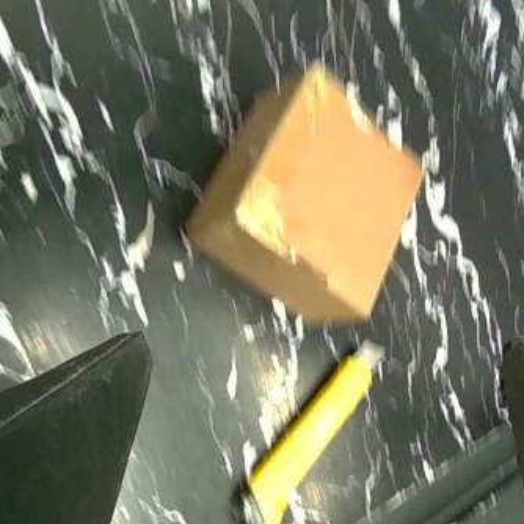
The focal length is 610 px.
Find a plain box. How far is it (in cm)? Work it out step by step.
Location: (306, 203)
Edge pixels: (264, 291), (365, 115)
Size in the image = sqrt((365 - 264)^2 + (291 - 115)^2) = 203 px
Actual size: about 12.3 cm
Distance from the camera = focal length * actual size / size in the image = 610 * 12.3 / 203 = 37.0 cm
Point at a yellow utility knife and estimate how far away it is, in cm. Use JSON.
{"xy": [265, 496], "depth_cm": 35.7}
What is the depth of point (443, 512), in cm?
45.9
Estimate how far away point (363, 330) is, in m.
0.430
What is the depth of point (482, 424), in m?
0.492
